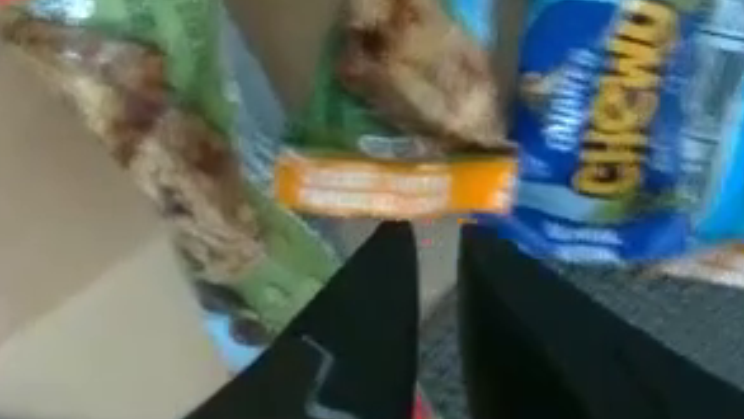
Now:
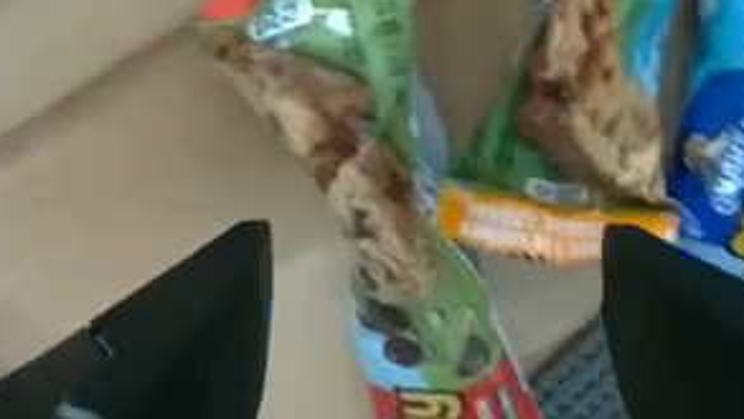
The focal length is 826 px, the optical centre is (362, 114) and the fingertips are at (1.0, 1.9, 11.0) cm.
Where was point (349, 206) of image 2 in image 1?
[156, 184]
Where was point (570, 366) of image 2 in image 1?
[444, 327]
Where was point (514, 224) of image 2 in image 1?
[354, 186]
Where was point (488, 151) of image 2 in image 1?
[319, 111]
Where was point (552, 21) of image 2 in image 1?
out of view
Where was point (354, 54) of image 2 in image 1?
[142, 21]
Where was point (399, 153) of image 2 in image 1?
[213, 122]
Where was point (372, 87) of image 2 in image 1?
[166, 54]
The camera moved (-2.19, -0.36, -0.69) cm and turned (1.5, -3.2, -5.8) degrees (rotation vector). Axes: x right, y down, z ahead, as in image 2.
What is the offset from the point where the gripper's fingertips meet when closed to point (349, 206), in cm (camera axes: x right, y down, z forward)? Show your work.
In image 1: (156, 184)
Lens distortion: small
With the camera's turn undone = (156, 184) rotated by (-1.5, 3.2, 5.8) degrees = (197, 186)
Disparity in x = 197 - 349 = -152 px
Pixels from centre = 197 - 362 = -165 px
Depth = (focal length * move right - pixels from centre * move ahead) / disparity = (826 * (-2.19) - (-165) * (-0.69)) / (-152) = (-1808.94 - 113.85) / (-152) = -1922.79 / (-152) = 12.6 cm
Right of the camera = (x - centre x) * depth / focal length = (349 - 362) * 12.6 / 826 = -0.2 cm
Down from the camera = (y - centre y) * depth / focal length = (206 - 114) * 12.6 / 826 = 1.4 cm
From the fingertips = (right, down, depth) - fingertips = (-0.2, 1.4, 12.6) - (1.0, 1.9, 11.0) = (-1.2, -0.5, 1.6) cm
Between the fingers? no
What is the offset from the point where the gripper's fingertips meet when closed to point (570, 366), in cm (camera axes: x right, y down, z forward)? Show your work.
In image 1: (444, 327)
Lens distortion: small
With the camera's turn undone = (444, 327) rotated by (-1.5, 3.2, 5.8) degrees = (468, 361)
Disparity in x = 468 - 570 = -102 px
Pixels from centre = 468 - 362 = 106 px
Depth = (focal length * move right - pixels from centre * move ahead) / disparity = (826 * (-2.19) - 106 * (-0.69)) / (-102) = (-1808.94 - (-73.14)) / (-102) = -1735.8 / (-102) = 17.0 cm
Right of the camera = (x - centre x) * depth / focal length = (570 - 362) * 17.0 / 826 = 4.3 cm
Down from the camera = (y - centre y) * depth / focal length = (366 - 114) * 17.0 / 826 = 5.2 cm
From the fingertips = (right, down, depth) - fingertips = (4.3, 5.2, 17.0) - (1.0, 1.9, 11.0) = (3.3, 3.3, 6.0) cm
Between the fingers? no
